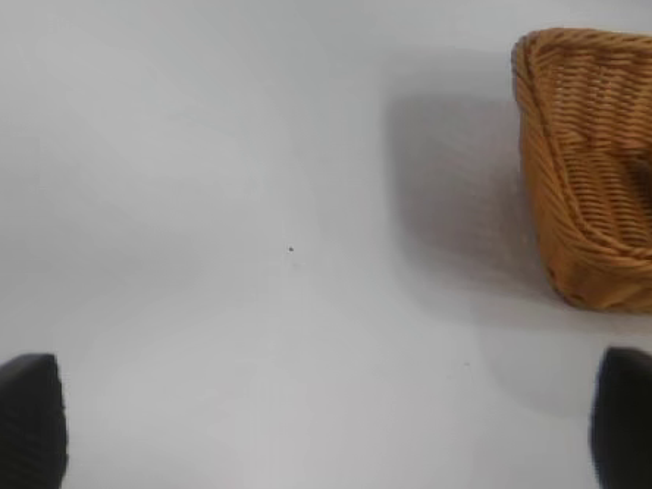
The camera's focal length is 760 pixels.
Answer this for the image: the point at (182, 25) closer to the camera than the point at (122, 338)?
No

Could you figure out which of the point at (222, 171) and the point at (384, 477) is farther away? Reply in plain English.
My answer is the point at (222, 171).

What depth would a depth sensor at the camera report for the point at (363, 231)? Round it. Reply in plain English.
Estimated at 48 centimeters.

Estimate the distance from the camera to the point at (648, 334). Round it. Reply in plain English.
46 centimeters from the camera.

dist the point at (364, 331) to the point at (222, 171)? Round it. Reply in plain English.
About 15 centimeters, straight-line.

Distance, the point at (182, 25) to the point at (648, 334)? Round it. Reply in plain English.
Around 41 centimeters.

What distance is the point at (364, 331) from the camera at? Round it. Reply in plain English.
It's roughly 44 centimeters from the lens.

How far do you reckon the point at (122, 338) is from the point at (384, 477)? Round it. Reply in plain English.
The distance is about 16 centimeters.

